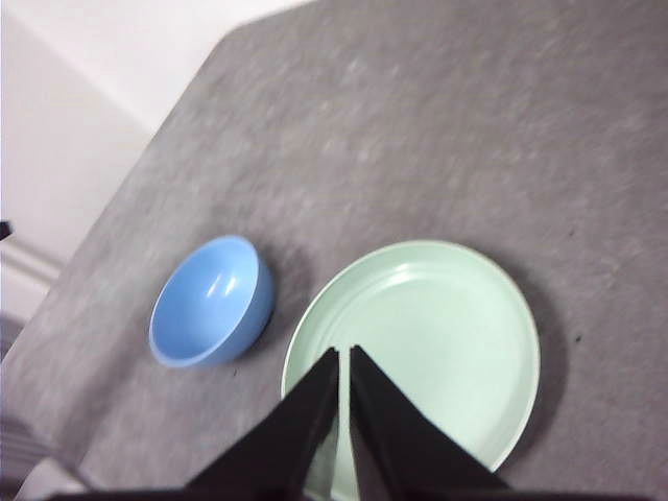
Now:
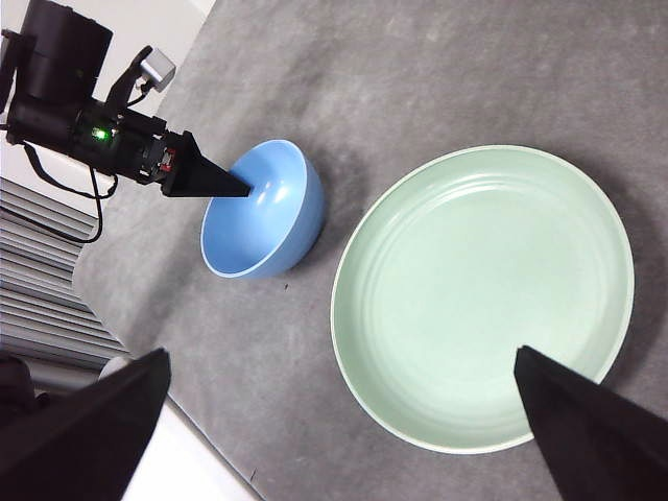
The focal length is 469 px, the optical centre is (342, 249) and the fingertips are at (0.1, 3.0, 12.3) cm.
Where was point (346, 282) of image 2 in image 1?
[295, 365]
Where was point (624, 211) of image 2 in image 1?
[527, 292]
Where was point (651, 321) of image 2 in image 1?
[557, 382]
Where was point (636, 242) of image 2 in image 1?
[538, 318]
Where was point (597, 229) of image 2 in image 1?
[506, 308]
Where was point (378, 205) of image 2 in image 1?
[322, 293]
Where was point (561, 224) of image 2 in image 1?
[478, 306]
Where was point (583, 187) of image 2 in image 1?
[493, 273]
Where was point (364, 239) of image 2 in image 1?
[312, 323]
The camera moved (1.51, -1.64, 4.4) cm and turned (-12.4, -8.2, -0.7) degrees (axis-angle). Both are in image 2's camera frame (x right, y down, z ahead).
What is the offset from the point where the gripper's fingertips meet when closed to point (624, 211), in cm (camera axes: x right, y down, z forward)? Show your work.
Same point in image 1: (527, 292)
Lens distortion: small
Without the rotation = (527, 292) rotated by (12.4, 8.2, 0.7) degrees = (611, 192)
Shift in y = 192 - 211 = -19 px
Pixels from centre = 192 - 249 = -57 px
Depth = (focal length * move down - pixels from centre * move ahead) / shift = (469 * (-1.64) - (-57) * 4.4) / (-19) = (-769.16 - (-250.8)) / (-19) = -518.36 / (-19) = 27.3 cm
Right of the camera = (x - centre x) * depth / focal length = (624 - 342) * 27.3 / 469 = 16.4 cm
Down from the camera = (y - centre y) * depth / focal length = (211 - 249) * 27.3 / 469 = -2.2 cm
Offset = (right, down, depth) - fingertips = (16.4, -2.2, 27.3) - (0.1, 3.0, 12.3) = (16.3, -5.2, 15.0) cm
Between the fingers? no
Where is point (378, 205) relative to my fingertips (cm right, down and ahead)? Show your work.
Same point in image 1: (322, 293)
Lens distortion: small
Without the rotation = (322, 293) rotated by (12.4, 8.2, 0.7) degrees = (390, 191)
Shift in y = 191 - 205 = -14 px
Pixels from centre = 191 - 249 = -58 px
Depth = (focal length * move down - pixels from centre * move ahead) / shift = (469 * (-1.64) - (-58) * 4.4) / (-14) = (-769.16 - (-255.2)) / (-14) = -513.96 / (-14) = 36.7 cm
Right of the camera = (x - centre x) * depth / focal length = (378 - 342) * 36.7 / 469 = 2.8 cm
Down from the camera = (y - centre y) * depth / focal length = (205 - 249) * 36.7 / 469 = -3.4 cm
Offset = (right, down, depth) - fingertips = (2.8, -3.4, 36.7) - (0.1, 3.0, 12.3) = (2.7, -6.4, 24.4) cm
Between the fingers? no
